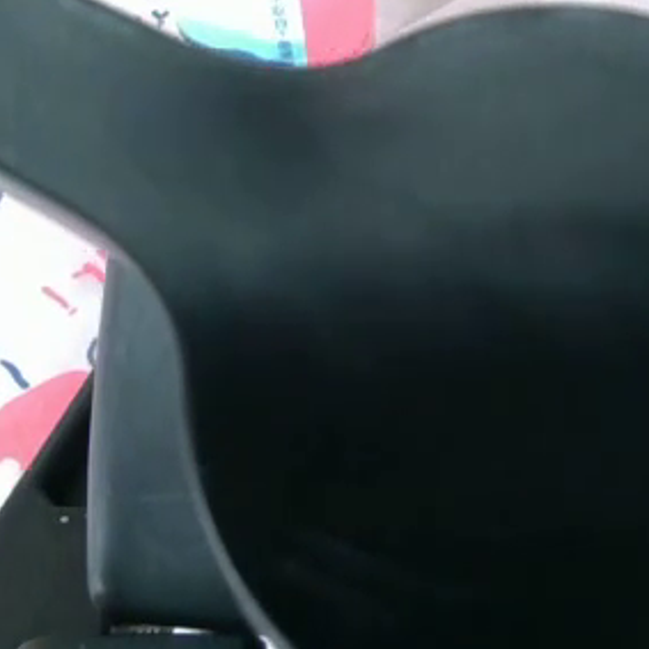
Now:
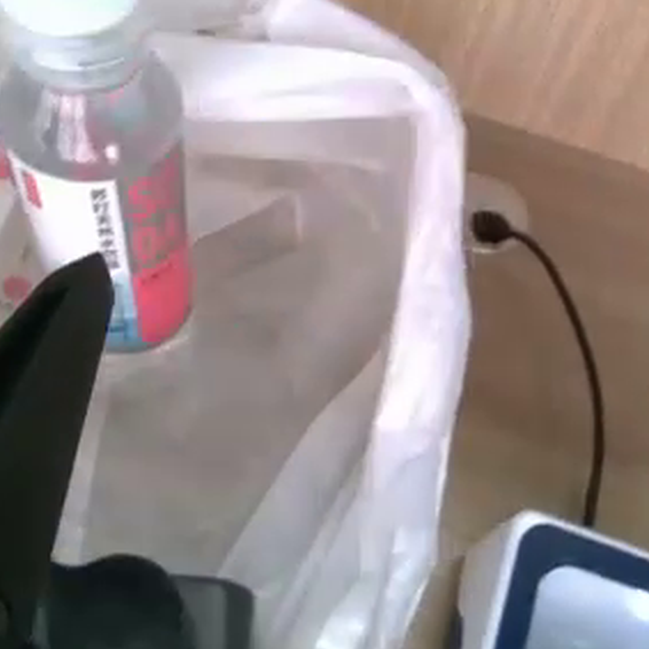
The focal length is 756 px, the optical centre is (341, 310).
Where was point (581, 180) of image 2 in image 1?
out of view
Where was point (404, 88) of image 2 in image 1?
out of view
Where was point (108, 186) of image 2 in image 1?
out of view
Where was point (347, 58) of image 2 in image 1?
out of view
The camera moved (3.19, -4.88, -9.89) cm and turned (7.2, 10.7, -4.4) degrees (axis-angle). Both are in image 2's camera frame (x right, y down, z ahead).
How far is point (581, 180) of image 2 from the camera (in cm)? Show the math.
Same point in image 1: out of view, so can't triangulate
Depth by eye ≈ 41.7 cm
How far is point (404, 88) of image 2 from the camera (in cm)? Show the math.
Same point in image 1: out of view, so can't triangulate
Depth by eye ≈ 24.0 cm
